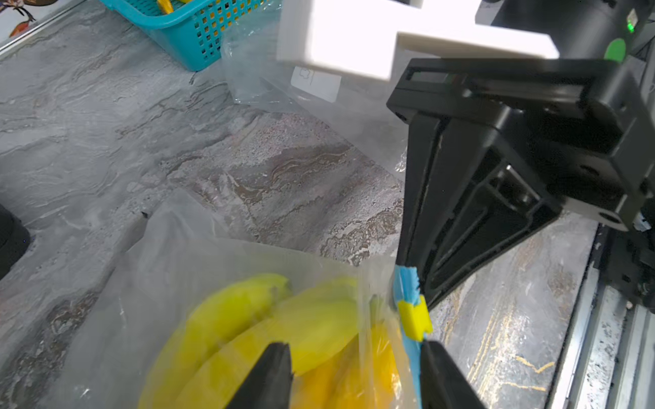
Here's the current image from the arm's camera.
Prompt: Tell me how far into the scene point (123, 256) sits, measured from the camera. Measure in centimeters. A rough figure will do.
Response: Its depth is about 35 cm.

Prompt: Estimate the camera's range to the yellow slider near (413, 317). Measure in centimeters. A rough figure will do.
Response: That's 13 cm.

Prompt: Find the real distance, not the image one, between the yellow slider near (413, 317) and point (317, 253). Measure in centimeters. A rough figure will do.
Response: Somewhere around 22 cm.

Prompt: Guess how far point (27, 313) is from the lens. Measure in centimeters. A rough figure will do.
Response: I'd say 33 cm.

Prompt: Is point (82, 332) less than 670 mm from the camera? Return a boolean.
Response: True

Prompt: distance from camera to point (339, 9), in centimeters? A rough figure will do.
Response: Maybe 8 cm.

